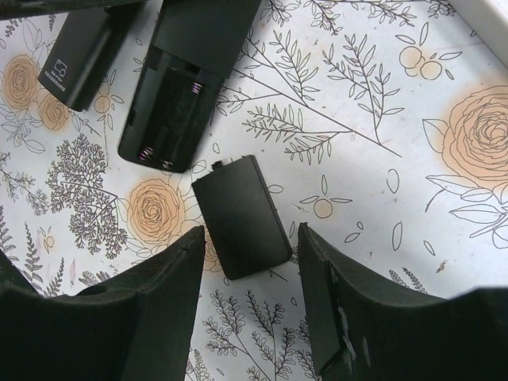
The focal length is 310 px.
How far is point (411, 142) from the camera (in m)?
0.136
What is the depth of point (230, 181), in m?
0.161
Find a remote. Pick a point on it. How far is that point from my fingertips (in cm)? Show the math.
Where the fingertips would meet: pixel (251, 234), depth ~ 14.9 cm
Remote: pixel (171, 104), depth ~ 14.9 cm
Forward = object depth - fingertip depth = 14.9 - 14.9 = 0.0 cm
Right of the fingertips ~ -3.8 cm
Down from the fingertips ~ -6.2 cm
Total distance = sqrt(forward**2 + right**2 + down**2) = sqrt(0.0**2 + (-3.8)**2 + (-6.2)**2) = 7.3 cm
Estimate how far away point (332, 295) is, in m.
0.084
